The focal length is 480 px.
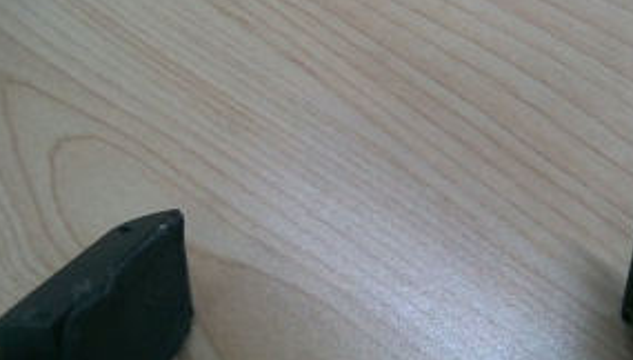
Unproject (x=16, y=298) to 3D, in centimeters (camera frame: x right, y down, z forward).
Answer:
(-6.2, 2.5, 10.6)

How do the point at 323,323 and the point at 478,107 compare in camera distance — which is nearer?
the point at 323,323

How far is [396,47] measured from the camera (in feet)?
0.435

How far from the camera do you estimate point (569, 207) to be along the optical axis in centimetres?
10.4

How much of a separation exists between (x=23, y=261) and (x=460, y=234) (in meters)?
0.096

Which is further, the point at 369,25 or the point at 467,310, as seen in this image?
the point at 369,25

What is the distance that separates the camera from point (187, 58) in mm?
137

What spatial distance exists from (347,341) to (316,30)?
0.086 metres

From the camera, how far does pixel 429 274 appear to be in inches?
3.93

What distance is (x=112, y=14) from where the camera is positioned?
5.83 inches

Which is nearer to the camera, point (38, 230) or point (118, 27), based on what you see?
point (38, 230)

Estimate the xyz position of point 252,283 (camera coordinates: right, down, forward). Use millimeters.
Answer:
(-13, 22, 103)

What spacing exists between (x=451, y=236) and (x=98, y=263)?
6.9 cm

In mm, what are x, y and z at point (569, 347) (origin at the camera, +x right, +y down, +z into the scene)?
(50, 33, 89)

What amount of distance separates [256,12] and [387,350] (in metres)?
0.101

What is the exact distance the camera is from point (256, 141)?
12.1 cm

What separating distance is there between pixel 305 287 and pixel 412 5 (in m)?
0.088

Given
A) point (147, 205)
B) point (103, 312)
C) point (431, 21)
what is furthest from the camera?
point (431, 21)

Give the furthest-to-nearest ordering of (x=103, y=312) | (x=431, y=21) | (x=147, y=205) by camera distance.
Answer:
(x=431, y=21)
(x=147, y=205)
(x=103, y=312)

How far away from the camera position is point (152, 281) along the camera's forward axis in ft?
0.251

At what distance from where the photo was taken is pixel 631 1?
0.134 m

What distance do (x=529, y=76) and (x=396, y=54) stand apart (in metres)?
0.036

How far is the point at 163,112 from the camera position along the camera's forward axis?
0.128 m
